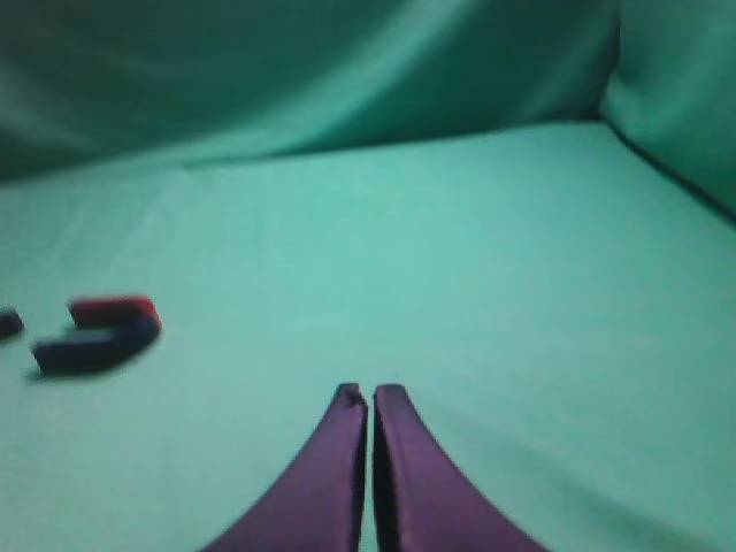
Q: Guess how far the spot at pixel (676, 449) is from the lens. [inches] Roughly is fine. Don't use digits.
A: eleven inches
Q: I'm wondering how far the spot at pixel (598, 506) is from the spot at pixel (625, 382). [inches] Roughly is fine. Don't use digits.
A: three inches
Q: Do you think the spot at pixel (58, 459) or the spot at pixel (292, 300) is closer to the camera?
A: the spot at pixel (58, 459)
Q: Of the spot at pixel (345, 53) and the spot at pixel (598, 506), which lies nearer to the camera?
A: the spot at pixel (598, 506)
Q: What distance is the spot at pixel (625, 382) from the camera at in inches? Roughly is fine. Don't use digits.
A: thirteen inches
